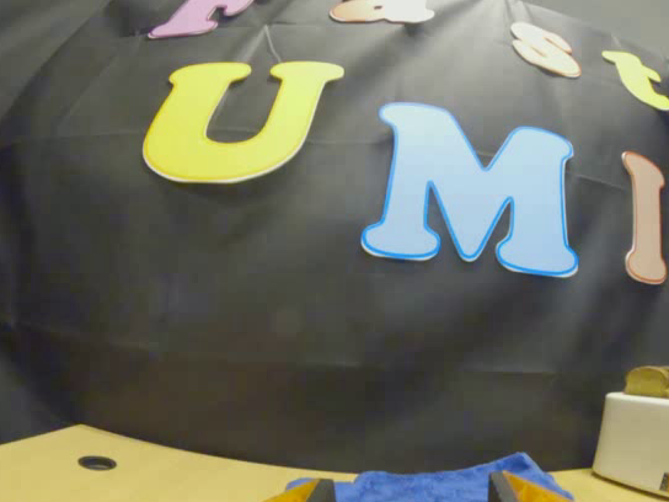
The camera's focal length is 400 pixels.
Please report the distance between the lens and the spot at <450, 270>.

about 59 cm

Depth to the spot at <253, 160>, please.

about 65 cm

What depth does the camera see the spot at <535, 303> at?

about 57 cm

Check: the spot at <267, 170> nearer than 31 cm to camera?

no

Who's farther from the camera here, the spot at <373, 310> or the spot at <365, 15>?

the spot at <365, 15>

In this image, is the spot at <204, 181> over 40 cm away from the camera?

yes

